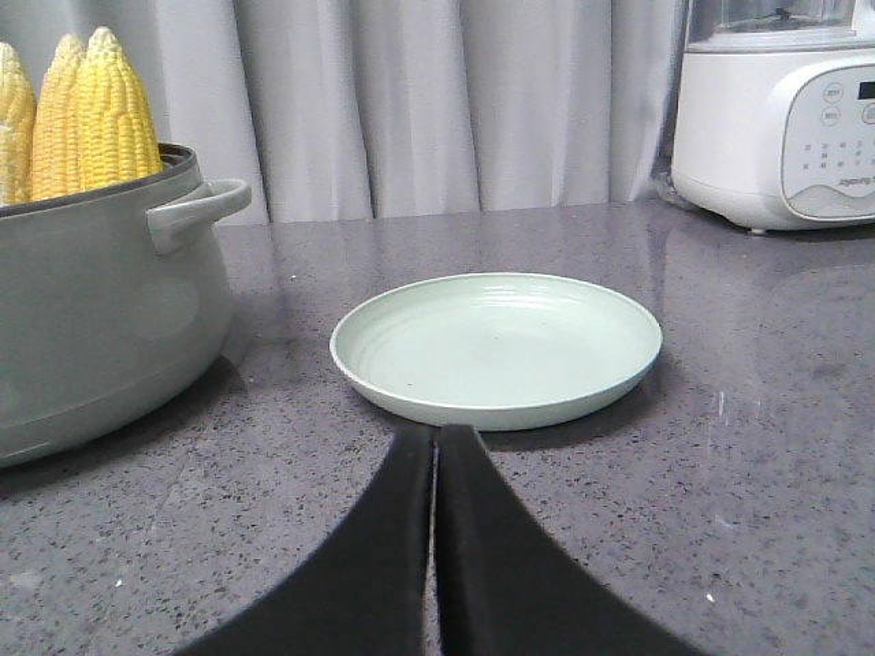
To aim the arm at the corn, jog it 0.21 m to the left and 0.04 m up.
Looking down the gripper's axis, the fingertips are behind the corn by 0.33 m.
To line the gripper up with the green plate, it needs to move 0.04 m to the right.
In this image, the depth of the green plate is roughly 0.44 m.
